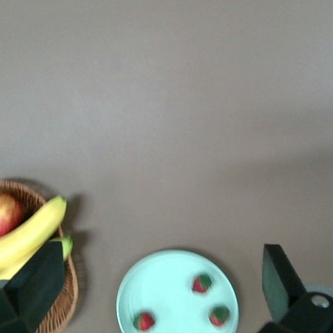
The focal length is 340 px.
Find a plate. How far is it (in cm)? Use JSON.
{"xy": [166, 293], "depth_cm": 57.1}
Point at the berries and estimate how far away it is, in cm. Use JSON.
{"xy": [202, 282], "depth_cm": 54.8}
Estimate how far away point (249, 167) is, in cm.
55.4
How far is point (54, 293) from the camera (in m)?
0.141
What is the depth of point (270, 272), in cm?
13.5
